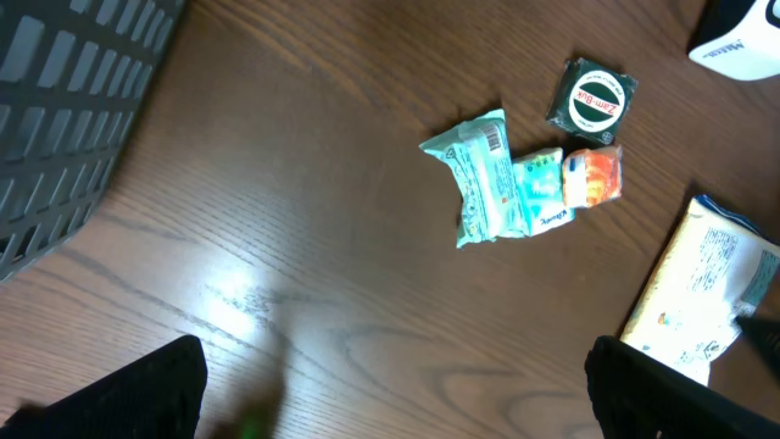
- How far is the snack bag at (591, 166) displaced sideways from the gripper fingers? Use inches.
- Right 7.0 inches
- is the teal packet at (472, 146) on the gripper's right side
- Yes
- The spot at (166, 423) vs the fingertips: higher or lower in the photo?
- Lower
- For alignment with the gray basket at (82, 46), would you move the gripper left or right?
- Left
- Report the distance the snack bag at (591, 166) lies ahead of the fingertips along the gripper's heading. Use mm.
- 268 millimeters
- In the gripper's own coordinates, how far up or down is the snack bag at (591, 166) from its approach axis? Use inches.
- Down 1.6 inches
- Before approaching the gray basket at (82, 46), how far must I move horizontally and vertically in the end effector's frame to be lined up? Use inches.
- Left 6.2 inches and up 2.5 inches
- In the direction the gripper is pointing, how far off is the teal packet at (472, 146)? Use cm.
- 27.0 centimeters
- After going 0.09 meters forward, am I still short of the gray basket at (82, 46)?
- Yes
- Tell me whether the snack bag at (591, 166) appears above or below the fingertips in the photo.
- Above
